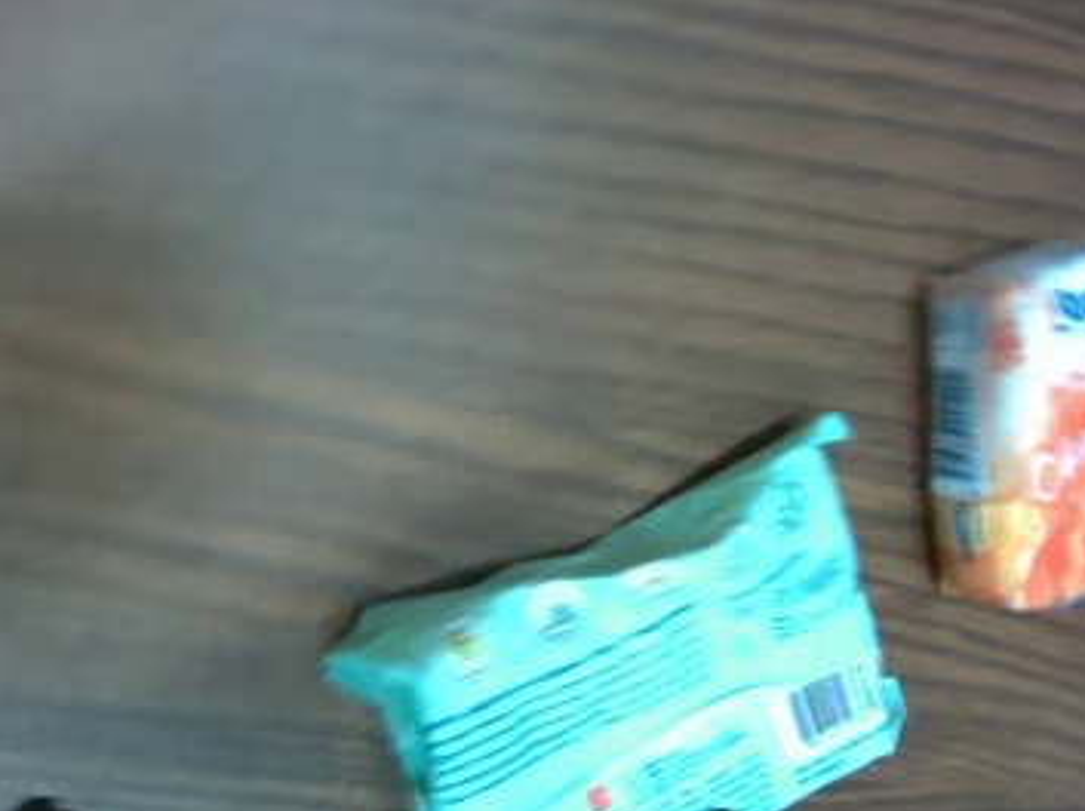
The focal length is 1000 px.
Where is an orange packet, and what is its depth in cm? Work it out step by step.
Location: (1068, 437)
Opposite edges: (1068, 244), (1068, 600)
Apparent span = 600 - 244 = 356 px
Physical span ≈ 7.7 cm
Depth = focal length · physical span / apparent span = 1000 · 7.7 / 356 = 21.6 cm
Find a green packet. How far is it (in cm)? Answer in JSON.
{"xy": [643, 683], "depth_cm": 19.1}
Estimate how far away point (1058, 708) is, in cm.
25.4
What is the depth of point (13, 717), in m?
0.19
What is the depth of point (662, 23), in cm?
19.8
